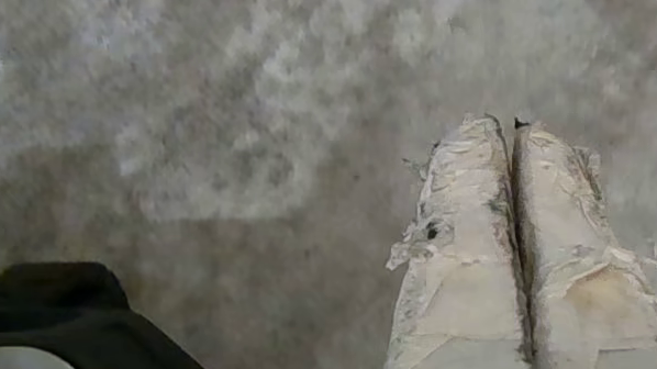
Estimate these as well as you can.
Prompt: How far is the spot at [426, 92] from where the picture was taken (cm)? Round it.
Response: Roughly 56 cm.

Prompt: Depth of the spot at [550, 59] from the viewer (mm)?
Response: Looks like 538 mm.

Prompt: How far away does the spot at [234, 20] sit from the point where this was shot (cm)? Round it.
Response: The depth is 59 cm.

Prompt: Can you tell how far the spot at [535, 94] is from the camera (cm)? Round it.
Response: The spot at [535, 94] sits about 54 cm away.

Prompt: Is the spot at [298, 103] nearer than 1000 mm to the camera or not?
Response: Yes

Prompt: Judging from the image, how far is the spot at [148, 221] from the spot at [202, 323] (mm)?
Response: Somewhere around 96 mm.

